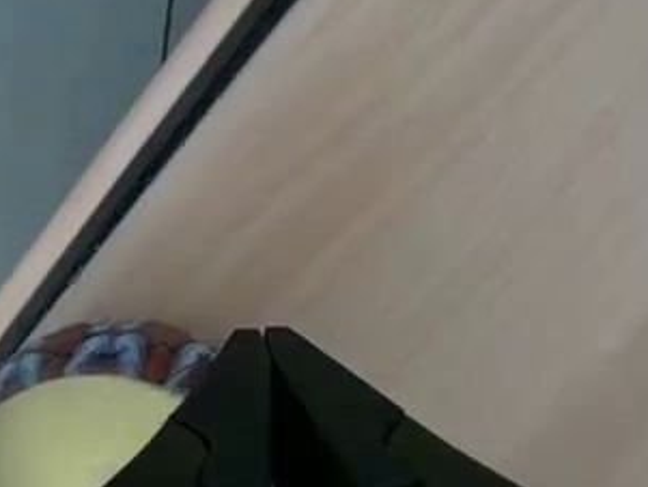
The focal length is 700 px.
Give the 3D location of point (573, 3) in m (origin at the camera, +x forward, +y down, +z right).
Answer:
(0.132, -0.042, 0.043)

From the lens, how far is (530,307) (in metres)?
0.141

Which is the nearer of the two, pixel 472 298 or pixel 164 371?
pixel 164 371

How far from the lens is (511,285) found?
14.0 centimetres

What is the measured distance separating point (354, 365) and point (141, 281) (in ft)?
0.147

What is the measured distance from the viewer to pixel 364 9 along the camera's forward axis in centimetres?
12.8

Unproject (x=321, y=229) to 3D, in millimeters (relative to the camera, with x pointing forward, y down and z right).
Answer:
(135, -3, -1)

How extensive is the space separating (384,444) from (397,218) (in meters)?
0.070

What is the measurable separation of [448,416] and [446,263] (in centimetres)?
3.1

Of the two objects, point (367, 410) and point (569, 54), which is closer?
point (367, 410)

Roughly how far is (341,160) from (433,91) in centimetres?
2.1

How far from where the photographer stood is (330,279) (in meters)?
0.137

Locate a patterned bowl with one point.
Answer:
[44, 444]

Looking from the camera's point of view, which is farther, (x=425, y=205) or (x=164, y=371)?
(x=425, y=205)

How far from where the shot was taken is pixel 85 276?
0.132 metres

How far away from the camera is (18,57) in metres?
1.016

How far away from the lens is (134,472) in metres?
0.062

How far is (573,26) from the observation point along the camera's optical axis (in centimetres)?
13.2
